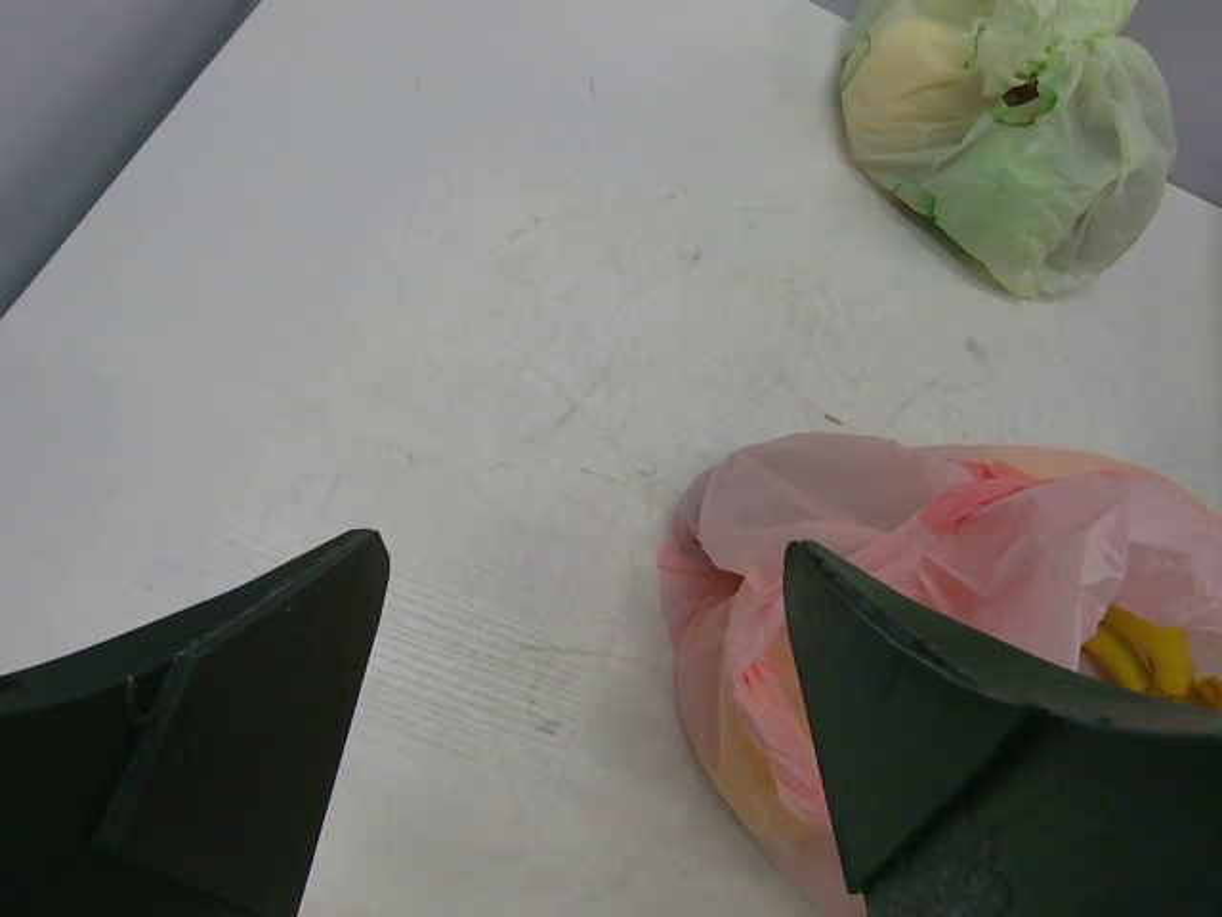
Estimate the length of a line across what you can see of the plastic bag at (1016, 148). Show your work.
Physical size ≈ 19.8 cm
Edge pixels: (850, 148), (1175, 148)
Apparent size = 1175 - 850 = 325 px
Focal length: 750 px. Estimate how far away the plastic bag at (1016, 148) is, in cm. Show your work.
Distance from the camera = focal length · physical size / apparent size = 750 · 19.8 / 325 = 45.7 cm
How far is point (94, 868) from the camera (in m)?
0.07
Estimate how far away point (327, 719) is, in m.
0.12
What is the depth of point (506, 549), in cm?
34.6
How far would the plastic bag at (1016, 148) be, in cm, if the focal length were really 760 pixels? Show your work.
Distance from the camera = focal length · physical size / apparent size = 760 · 19.8 / 325 = 46.3 cm
